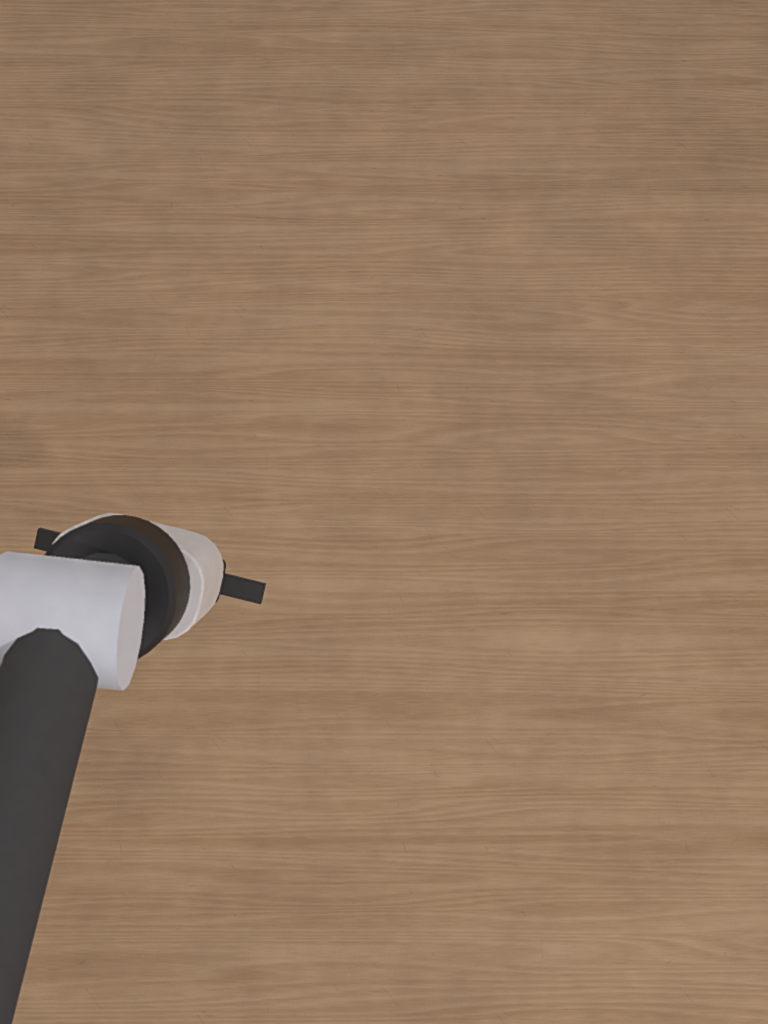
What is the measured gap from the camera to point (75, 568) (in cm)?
69.8

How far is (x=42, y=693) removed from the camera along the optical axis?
0.666 metres

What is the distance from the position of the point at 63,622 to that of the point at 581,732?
0.457 meters

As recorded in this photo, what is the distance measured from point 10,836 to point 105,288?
672 millimetres

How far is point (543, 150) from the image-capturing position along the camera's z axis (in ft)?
4.307

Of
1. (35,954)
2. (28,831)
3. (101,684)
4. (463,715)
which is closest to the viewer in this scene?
(28,831)

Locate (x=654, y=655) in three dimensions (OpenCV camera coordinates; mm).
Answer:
(175, 93, 1080)

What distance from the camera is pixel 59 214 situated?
4.168 ft

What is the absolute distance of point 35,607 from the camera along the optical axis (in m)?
0.685

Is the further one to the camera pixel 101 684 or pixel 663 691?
pixel 663 691

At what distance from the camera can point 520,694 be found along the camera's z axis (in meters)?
1.064

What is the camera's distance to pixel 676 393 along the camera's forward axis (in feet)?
3.905

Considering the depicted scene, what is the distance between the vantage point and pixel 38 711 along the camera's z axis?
661 millimetres

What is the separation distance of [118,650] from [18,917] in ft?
0.392

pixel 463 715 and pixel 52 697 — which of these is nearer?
pixel 52 697

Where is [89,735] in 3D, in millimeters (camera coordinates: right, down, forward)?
(-184, 140, 1045)

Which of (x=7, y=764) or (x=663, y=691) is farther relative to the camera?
(x=663, y=691)

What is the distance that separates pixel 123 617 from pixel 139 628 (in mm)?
38

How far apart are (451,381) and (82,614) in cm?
55.4

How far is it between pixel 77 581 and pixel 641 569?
518 millimetres

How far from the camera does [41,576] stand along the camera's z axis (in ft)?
2.270

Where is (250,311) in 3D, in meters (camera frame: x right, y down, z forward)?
(-0.098, -0.147, 1.224)

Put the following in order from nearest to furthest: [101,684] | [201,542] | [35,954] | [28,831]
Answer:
[28,831]
[101,684]
[201,542]
[35,954]
